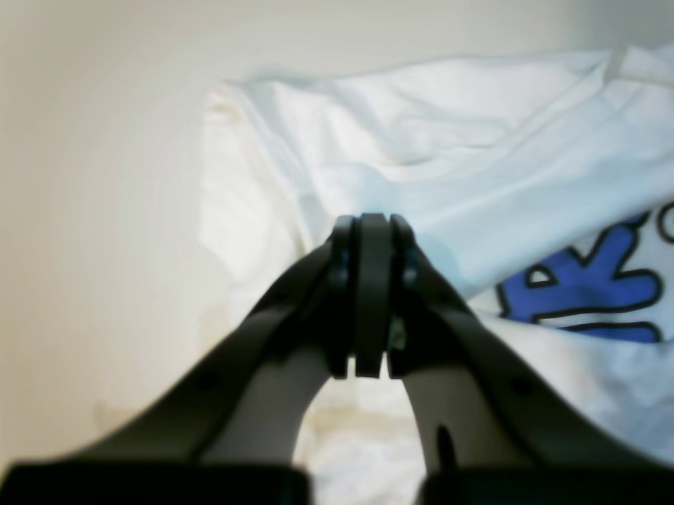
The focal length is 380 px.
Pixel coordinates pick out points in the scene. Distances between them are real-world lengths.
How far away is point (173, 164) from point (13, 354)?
5.69 inches

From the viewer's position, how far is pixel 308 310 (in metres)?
0.085

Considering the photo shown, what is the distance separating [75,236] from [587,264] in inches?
10.45

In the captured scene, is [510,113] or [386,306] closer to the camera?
[386,306]

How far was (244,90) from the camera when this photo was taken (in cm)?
19.7

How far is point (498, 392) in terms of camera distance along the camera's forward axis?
2.32 inches

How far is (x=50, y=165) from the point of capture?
0.740ft

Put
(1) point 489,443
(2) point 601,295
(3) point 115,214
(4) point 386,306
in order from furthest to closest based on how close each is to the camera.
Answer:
1. (3) point 115,214
2. (2) point 601,295
3. (4) point 386,306
4. (1) point 489,443

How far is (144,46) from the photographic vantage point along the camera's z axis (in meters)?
0.214

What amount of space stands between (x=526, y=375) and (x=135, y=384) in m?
0.223

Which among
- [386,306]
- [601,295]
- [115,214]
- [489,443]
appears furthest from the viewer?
[115,214]

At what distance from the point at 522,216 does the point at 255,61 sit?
0.157 metres

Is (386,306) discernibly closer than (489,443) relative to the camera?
No

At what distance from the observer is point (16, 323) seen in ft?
0.763

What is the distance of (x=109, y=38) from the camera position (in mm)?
217

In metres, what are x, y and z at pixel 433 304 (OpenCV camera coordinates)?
(0.022, 0.012, 0.084)

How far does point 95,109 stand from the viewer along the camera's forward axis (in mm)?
220

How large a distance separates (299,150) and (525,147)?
10.7cm

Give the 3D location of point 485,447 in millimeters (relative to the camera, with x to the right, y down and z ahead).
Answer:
(24, 32, 60)

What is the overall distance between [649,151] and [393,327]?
15.4 cm

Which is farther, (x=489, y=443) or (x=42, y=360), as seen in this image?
(x=42, y=360)

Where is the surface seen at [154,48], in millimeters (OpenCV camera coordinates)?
(-96, -109, 213)

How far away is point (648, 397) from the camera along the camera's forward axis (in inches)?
6.39
